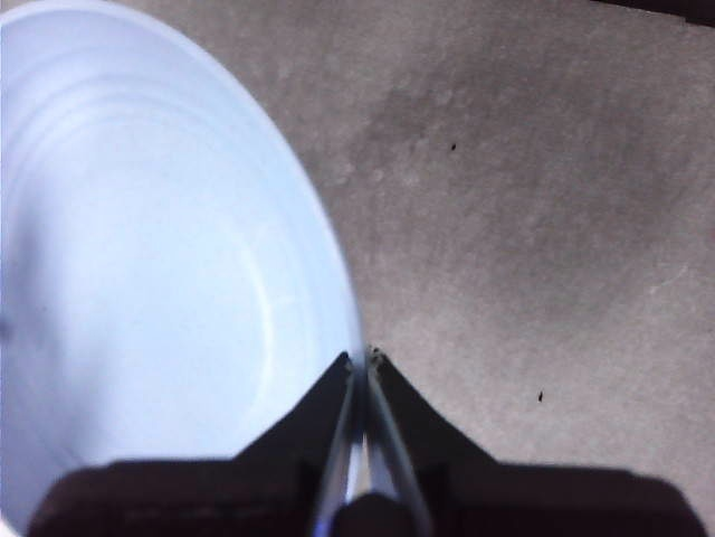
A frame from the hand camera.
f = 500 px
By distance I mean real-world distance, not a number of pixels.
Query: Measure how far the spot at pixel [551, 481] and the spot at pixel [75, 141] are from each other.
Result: 17.4 cm
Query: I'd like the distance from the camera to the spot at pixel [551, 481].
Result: 5.7 cm
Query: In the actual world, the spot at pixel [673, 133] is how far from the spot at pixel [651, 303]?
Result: 9.5 cm
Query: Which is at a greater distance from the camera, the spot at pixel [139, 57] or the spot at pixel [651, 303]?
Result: The spot at pixel [651, 303]
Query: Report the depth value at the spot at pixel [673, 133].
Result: 28.1 cm
